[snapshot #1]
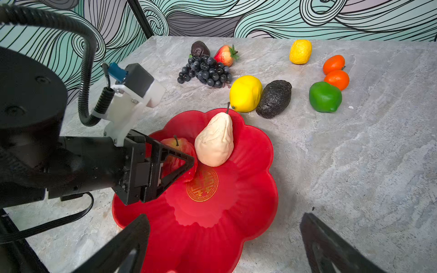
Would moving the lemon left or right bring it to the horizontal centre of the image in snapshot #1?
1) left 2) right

1

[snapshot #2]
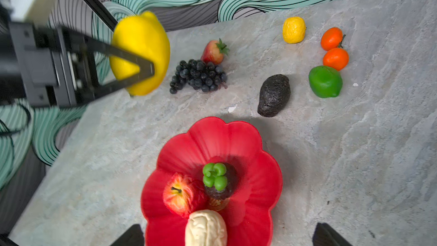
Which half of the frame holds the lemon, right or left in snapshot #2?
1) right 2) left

1

